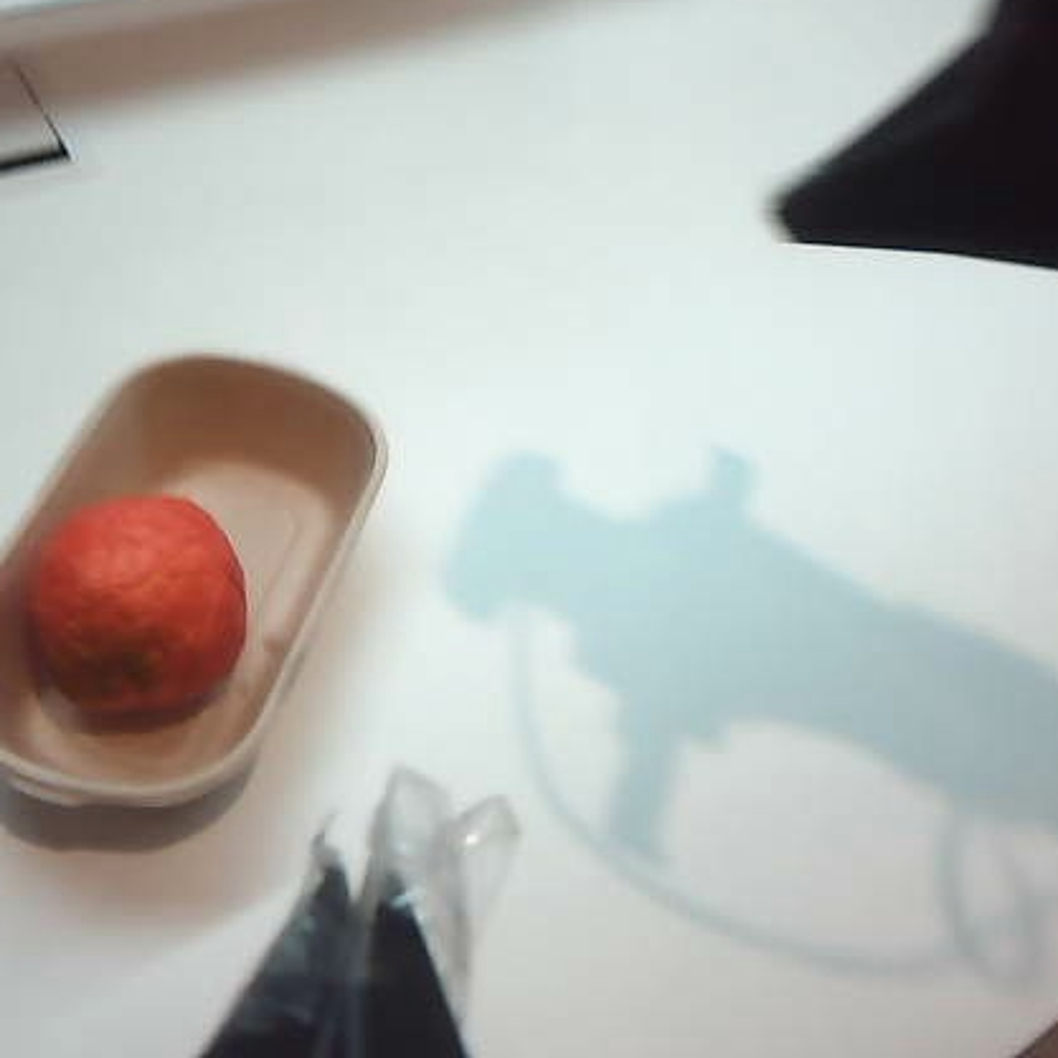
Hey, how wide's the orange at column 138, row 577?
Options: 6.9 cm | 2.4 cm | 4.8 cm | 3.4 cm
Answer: 6.9 cm
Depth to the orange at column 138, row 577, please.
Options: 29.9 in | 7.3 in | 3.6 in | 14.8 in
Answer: 14.8 in
